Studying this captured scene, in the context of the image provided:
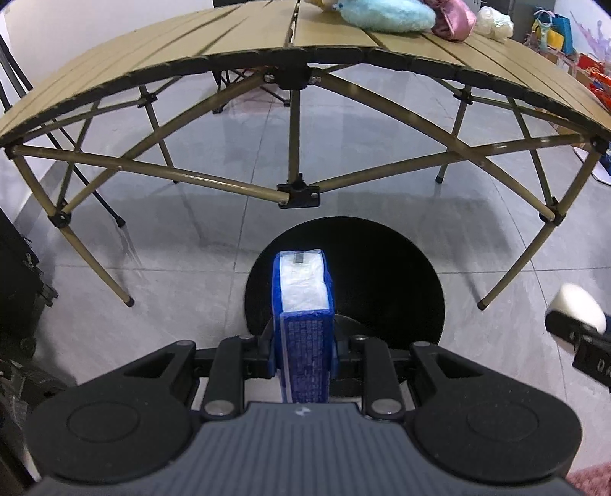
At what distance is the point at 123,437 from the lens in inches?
1.63

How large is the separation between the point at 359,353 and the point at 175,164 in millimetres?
963

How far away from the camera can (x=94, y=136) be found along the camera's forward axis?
3.595 ft

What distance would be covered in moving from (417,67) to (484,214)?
74.5 cm

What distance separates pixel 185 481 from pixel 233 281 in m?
0.594

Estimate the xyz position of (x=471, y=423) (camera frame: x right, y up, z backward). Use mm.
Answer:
(37, -38, -48)

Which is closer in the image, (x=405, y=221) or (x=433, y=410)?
(x=433, y=410)

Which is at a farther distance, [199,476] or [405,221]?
[405,221]

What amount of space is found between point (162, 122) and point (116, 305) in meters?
0.885

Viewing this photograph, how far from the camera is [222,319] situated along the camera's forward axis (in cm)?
56.3

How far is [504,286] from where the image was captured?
47.5 cm

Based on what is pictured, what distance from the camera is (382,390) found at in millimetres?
67

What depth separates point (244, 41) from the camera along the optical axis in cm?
15.5

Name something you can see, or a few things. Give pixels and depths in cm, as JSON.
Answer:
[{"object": "blue tissue pack", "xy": [303, 305], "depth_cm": 10.9}, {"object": "round black bin", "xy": [382, 275], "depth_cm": 39.3}, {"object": "grey tiled floor", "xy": [191, 266], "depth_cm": 63.8}]

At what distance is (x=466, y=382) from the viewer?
0.209 ft

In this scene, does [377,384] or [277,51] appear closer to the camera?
[377,384]

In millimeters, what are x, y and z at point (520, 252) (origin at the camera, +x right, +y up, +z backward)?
(614, 10, -643)

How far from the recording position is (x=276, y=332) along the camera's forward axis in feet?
0.362
